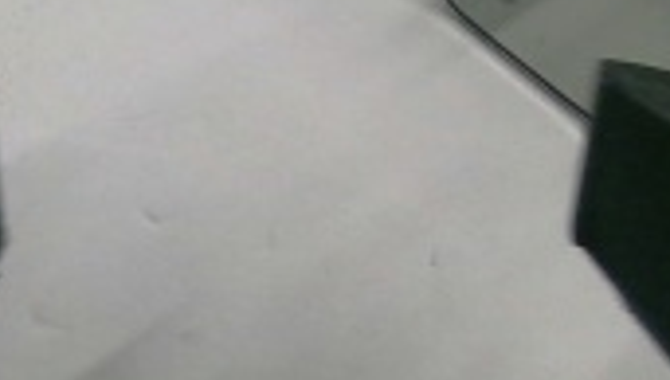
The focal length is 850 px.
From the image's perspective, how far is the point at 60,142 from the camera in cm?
13.9

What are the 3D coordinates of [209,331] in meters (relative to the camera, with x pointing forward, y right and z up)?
(0.126, -0.019, -0.021)

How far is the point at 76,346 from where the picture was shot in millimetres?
120

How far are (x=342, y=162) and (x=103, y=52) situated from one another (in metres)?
0.05

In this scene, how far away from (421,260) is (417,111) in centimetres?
3.2

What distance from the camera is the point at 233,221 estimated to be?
5.42 inches

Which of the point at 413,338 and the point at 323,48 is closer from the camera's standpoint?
the point at 413,338

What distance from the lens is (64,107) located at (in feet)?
0.47

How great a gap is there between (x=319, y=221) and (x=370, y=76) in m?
0.04

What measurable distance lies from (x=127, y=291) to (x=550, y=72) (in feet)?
0.30

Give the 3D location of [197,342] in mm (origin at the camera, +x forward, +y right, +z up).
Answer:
(125, -21, -23)

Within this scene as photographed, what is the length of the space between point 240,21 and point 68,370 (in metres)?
0.08

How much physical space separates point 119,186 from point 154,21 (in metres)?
0.04

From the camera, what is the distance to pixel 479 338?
0.14m

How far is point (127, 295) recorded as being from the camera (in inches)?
4.97

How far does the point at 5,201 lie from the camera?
0.13 meters

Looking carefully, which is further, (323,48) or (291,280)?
(323,48)

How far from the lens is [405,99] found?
0.16 metres

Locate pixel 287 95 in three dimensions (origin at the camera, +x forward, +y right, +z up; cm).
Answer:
(15.5, -0.9, 1.7)

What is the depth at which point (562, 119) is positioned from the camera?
0.17m

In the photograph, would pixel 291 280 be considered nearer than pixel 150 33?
Yes
